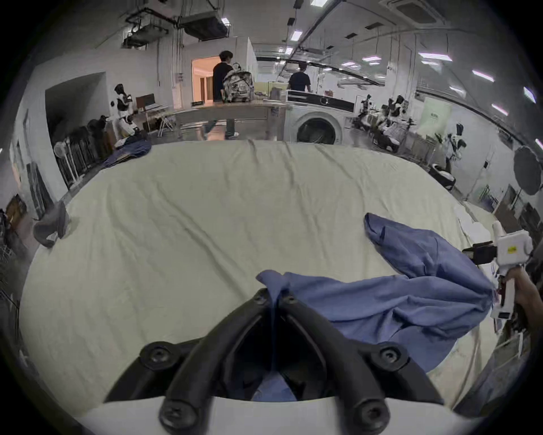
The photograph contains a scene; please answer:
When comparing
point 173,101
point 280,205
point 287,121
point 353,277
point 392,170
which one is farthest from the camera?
point 173,101

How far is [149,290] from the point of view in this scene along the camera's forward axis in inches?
7.44

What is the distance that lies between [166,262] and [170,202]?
17.3 centimetres

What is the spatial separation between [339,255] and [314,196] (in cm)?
17.3

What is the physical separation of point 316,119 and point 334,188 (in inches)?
40.57

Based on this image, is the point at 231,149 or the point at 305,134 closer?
the point at 231,149

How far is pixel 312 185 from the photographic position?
0.43 m

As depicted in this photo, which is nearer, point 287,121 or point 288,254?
point 288,254

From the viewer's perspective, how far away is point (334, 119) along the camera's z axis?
1116mm

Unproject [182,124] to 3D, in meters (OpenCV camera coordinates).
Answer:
(-0.708, -0.747, 1.018)

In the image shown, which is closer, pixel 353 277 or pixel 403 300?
pixel 403 300

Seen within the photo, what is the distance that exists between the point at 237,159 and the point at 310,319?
1.796 feet

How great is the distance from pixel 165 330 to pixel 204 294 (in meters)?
0.08

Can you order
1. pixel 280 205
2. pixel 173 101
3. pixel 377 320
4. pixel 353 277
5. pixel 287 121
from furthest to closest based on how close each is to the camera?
pixel 173 101, pixel 287 121, pixel 280 205, pixel 353 277, pixel 377 320

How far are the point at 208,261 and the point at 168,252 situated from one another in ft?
0.26

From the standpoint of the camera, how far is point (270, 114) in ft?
3.49

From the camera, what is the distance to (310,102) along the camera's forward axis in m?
1.02

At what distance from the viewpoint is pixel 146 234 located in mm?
264

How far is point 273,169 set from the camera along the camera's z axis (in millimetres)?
488

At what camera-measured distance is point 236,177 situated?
1.436ft

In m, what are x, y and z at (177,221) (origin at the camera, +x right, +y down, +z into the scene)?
(-0.195, 0.007, 0.299)

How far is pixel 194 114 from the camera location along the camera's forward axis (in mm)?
909

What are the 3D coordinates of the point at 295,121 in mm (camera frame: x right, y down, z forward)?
(189, -774, 1146)
